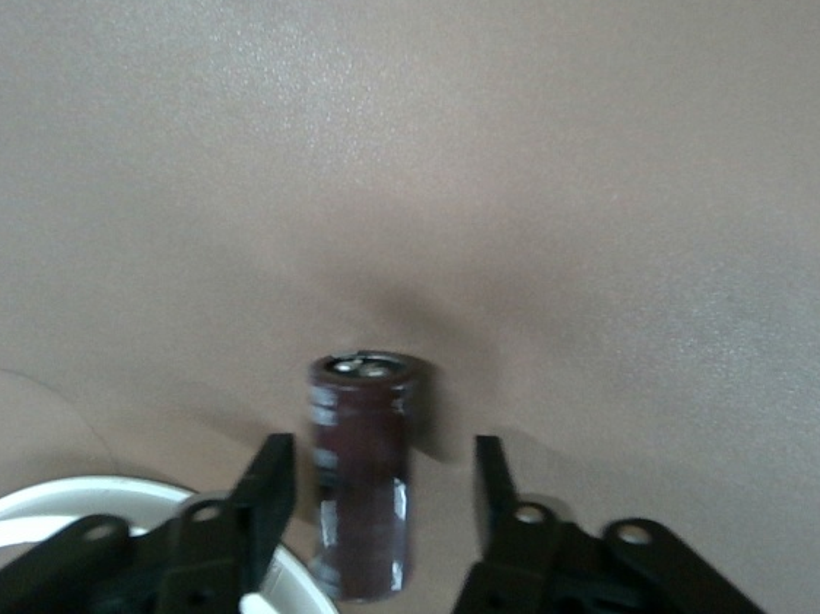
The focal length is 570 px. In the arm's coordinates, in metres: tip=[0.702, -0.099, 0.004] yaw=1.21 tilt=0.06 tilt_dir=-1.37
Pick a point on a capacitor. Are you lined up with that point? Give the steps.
Capacitor: pixel (362, 527)
Where the gripper would land: (382, 483)
Offset right in the image: about -0.004 m
Offset up in the image: about -0.004 m
Image right, in the arm's axes = (cos(yaw), sin(yaw)) = (cos(1.21), sin(1.21)) = (0.353, 0.936)
Image up, in the arm's axes = (-sin(yaw), cos(yaw)) = (-0.936, 0.353)
Move = offset right * image right + offset up * image up = -0.004 * (0.353, 0.936) + (-0.004) * (-0.936, 0.353) = (0.002, -0.005) m
New position = tip + move = (0.702, -0.099) + (0.002, -0.005) = (0.704, -0.104) m
Distance to move = sqrt(0.002^2 + (-0.005)^2) = 0.005 m
Lined up (within 0.02 m)? 0.005 < 0.02, so yes
